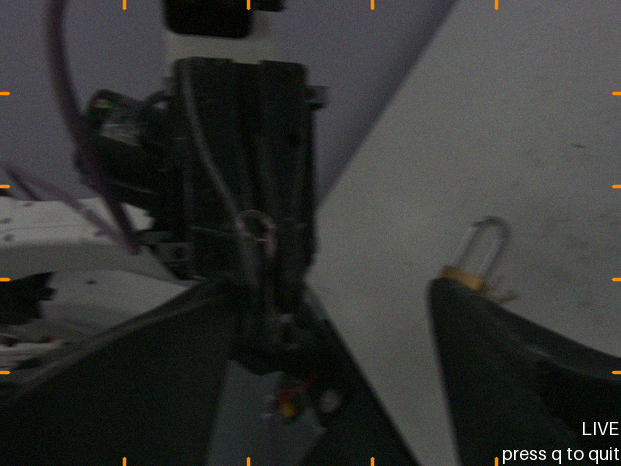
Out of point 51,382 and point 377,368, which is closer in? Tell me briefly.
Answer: The closer one is point 51,382.
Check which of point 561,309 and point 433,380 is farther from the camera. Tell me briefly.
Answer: That would be point 433,380.
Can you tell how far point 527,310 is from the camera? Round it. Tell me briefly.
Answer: The depth is 0.39 metres.
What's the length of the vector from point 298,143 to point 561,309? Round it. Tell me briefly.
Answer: That's roughly 0.30 metres.
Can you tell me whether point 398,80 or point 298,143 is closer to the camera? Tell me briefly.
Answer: That's point 298,143.
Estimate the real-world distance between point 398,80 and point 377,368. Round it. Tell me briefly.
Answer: 0.53 metres or so.
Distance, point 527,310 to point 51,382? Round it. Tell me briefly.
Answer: My estimate is 0.41 metres.
